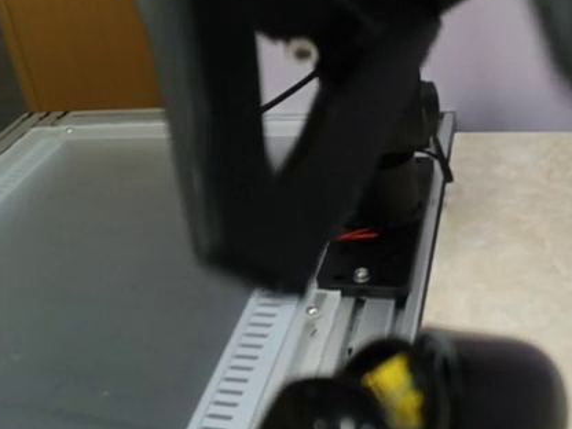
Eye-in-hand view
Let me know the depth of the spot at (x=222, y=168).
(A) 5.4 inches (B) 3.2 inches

B

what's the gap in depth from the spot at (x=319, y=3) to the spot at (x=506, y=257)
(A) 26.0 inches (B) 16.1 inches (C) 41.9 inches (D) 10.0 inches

B

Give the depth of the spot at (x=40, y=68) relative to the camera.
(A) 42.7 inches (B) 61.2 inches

B

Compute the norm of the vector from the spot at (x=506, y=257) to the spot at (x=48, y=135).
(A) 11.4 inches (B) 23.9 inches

B

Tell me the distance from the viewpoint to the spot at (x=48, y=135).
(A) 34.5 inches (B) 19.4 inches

A

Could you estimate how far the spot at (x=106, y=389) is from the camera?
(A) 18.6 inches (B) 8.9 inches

A

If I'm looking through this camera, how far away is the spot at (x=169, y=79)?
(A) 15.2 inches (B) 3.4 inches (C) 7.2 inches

B

